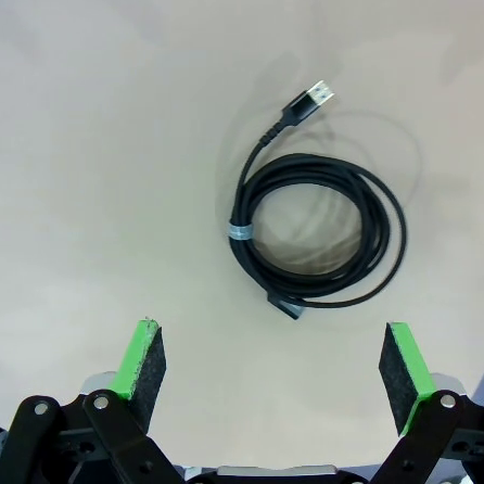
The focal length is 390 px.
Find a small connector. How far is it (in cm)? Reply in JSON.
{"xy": [309, 99], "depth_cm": 23.8}
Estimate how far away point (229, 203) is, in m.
0.292
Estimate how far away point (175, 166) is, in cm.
28.0
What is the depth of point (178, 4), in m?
0.235
